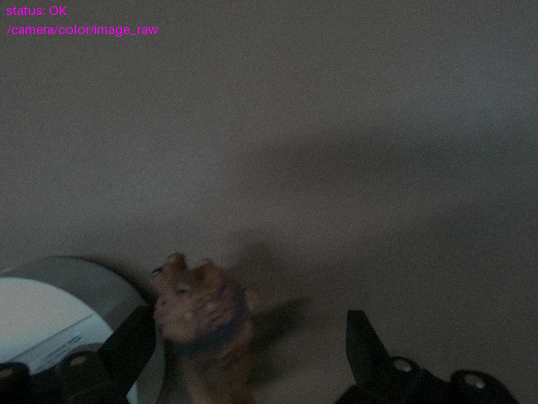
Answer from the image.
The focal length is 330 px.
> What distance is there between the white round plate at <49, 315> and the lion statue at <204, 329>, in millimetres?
About 84 millimetres
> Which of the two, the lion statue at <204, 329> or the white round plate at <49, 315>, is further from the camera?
The white round plate
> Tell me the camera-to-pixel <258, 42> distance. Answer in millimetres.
About 170 millimetres
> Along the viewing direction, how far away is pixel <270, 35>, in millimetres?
About 169 millimetres
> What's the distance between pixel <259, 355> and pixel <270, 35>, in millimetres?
About 175 millimetres
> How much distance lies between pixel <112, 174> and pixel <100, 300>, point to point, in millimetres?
About 67 millimetres
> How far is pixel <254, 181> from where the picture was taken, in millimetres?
About 176 millimetres
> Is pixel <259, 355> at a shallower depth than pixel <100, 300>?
No
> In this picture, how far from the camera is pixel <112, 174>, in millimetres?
About 178 millimetres
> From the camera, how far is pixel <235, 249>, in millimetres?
About 180 millimetres
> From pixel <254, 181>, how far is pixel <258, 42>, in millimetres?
About 72 millimetres
